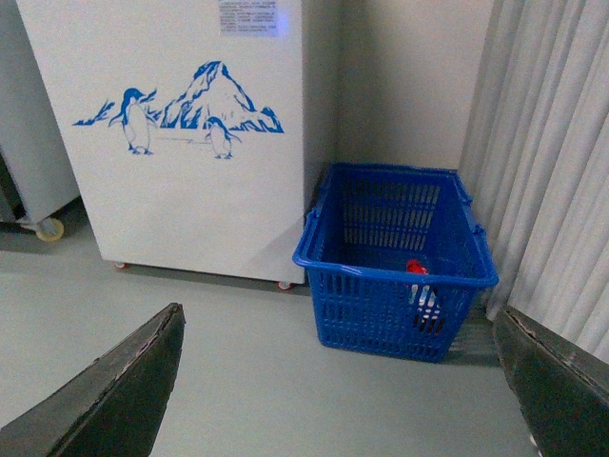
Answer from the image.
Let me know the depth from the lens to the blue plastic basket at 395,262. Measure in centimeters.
103.2
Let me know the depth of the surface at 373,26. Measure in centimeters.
90.0
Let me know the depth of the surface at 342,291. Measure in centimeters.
70.0
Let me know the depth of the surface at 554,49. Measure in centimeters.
58.7
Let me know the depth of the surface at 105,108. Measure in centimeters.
72.6
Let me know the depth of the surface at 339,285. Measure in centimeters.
69.4
